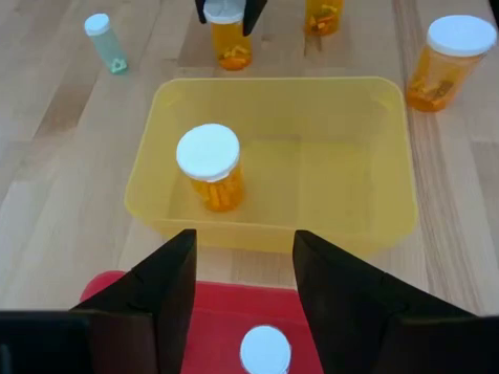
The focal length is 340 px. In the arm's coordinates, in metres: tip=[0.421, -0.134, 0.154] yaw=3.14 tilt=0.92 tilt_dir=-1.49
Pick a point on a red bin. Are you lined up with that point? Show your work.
Red bin: pixel (221, 308)
Where the gripper would land, going straight down: (254, 337)
Gap right in the picture ≈ -0.022 m
Gap up in the picture ≈ 0.019 m
Picture right, in the arm's axes = (cos(yaw), sin(yaw)) = (cos(3.14), sin(3.14)) = (-1.000, 0.002)
Picture up, in the arm's axes = (-sin(yaw), cos(yaw)) = (-0.002, -1.000)
Move = gap right × picture right + gap up × picture up = -0.022 × (-1.000, 0.002) + 0.019 × (-0.002, -1.000) = (0.022, -0.019) m
New position = tip + move = (0.421, -0.134) + (0.022, -0.019) = (0.443, -0.153) m
Length of the move = √(0.022² + (-0.019)²) = 0.029 m
Lined up (within 0.02 m)? 0.029 ≥ 0.02, so no
